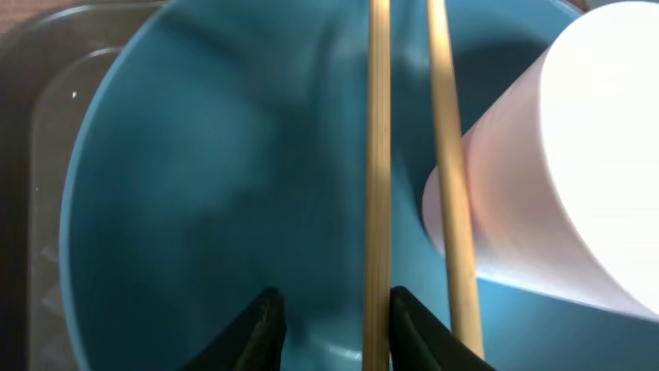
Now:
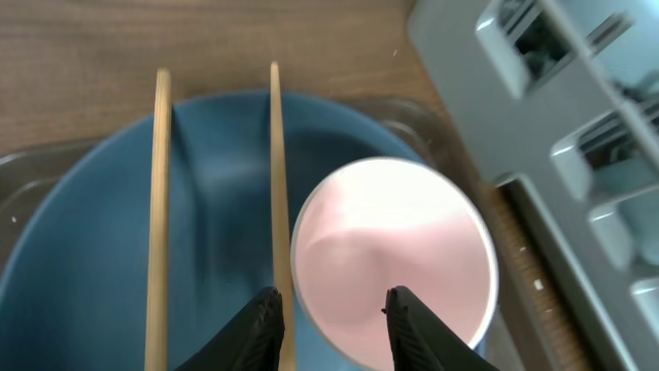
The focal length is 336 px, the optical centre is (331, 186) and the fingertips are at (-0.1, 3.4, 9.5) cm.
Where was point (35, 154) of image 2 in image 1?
[101, 8]
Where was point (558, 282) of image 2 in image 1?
out of view
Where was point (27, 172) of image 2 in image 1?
[95, 34]
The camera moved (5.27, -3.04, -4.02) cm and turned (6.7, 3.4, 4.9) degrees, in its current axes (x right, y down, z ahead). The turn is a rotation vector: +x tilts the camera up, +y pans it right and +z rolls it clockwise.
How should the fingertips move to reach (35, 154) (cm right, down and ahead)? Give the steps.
Match in image 1: (101, 8)
Lens distortion: small
Corrected for the turn = (101, 8) rotated by (-6.7, -3.4, -4.9) degrees = (70, 70)
Parallax in y = 70 − 154 = -84 px
Pixels from centre = 70 − 186 = -116 px
Depth = (focal length × move down − pixels from centre × move ahead) ÷ parallax = (336 × (-3.04) − (-116) × (-4.02)) ÷ (-84) = (-1021.44 − 466.32) ÷ (-84) = -1487.76 ÷ (-84) = 17.7 cm
Right of the camera ≈ -15.9 cm
Down from the camera ≈ -1.7 cm
From the fingertips = (right, down, depth) − fingertips = (-15.9, -1.7, 17.7) − (-0.1, 3.4, 9.5) = (-15.8, -5.1, 8.2) cm
If I closed now, would that point be between the fingertips? no
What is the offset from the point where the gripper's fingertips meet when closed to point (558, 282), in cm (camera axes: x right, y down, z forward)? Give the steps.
Match in image 1: out of view, so can't triangulate
Depth ≈ 21.9 cm
Right of the camera ≈ 15.0 cm
Down from the camera ≈ 6.4 cm
From the fingertips = (right, down, depth) − fingertips = (15.0, 6.4, 21.9) − (-0.1, 3.4, 9.5) = (15.1, 3.0, 12.4) cm
If I closed now, would that point be between the fingertips? no
